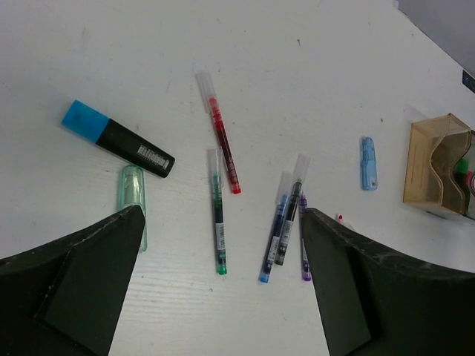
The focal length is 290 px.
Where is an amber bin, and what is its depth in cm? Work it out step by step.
Location: (427, 163)
Edges: (434, 211), (443, 116)
Apparent span = √((443 - 434)² + (211 - 116)²) = 95 px
Actual span ≈ 16.1 cm
Depth = focal length · actual span / apparent span = 290 · 16.1 / 95 = 49.1 cm
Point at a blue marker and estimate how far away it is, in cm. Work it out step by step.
Location: (367, 163)
Edges: (366, 136), (369, 189)
Apparent span = √((369 - 366)² + (189 - 136)²) = 53 px
Actual span ≈ 8.5 cm
Depth = focal length · actual span / apparent span = 290 · 8.5 / 53 = 46.5 cm
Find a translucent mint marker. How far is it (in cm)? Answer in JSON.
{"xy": [133, 194], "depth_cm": 27.7}
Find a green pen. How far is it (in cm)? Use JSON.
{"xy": [217, 216], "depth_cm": 32.4}
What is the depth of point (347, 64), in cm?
45.4
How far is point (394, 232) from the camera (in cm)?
50.0
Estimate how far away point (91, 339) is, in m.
0.098
